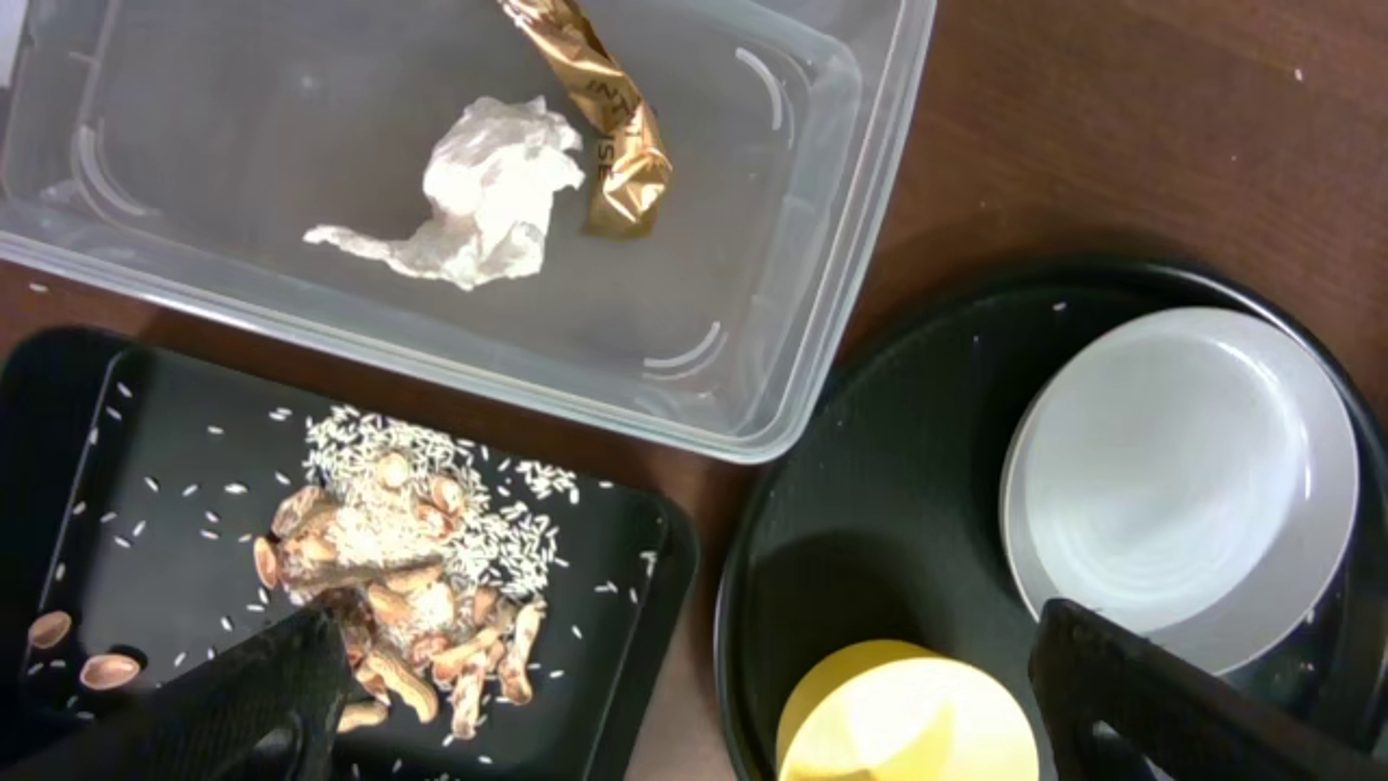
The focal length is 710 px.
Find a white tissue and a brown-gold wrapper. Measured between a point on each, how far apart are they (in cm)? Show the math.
White tissue: pixel (499, 172), depth: about 26.1 cm
Brown-gold wrapper: pixel (634, 163), depth: about 28.5 cm
Gap in the image plane: about 4.9 cm
Depth gap = 28.5 - 26.1 = 2.4 cm
Straight-line distance = sqrt(gap in the image plane^2 + depth gap^2) = sqrt(4.9^2 + 2.4^2) = 5.5 cm
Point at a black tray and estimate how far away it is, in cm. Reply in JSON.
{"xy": [864, 560], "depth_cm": 34.7}
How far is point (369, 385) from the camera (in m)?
0.31
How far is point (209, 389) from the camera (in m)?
0.30
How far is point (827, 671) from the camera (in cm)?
33.0
